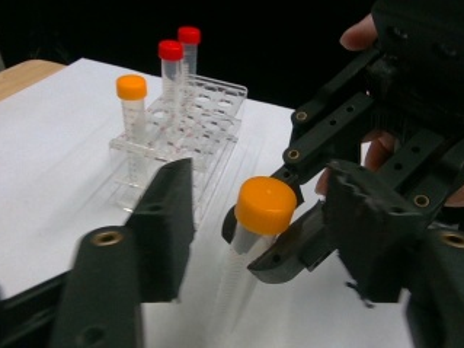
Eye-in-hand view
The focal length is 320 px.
To fit around the orange cap at x=266, y=204, the fingers should spread 20 mm.
